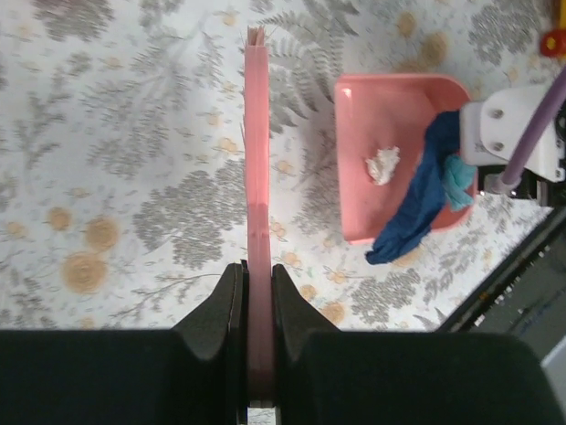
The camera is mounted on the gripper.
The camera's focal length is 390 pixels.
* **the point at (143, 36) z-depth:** 334 mm
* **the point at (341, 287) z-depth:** 426 mm
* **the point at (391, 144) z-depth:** 387 mm
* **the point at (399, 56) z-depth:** 394 mm
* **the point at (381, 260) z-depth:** 347 mm
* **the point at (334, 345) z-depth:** 34 mm
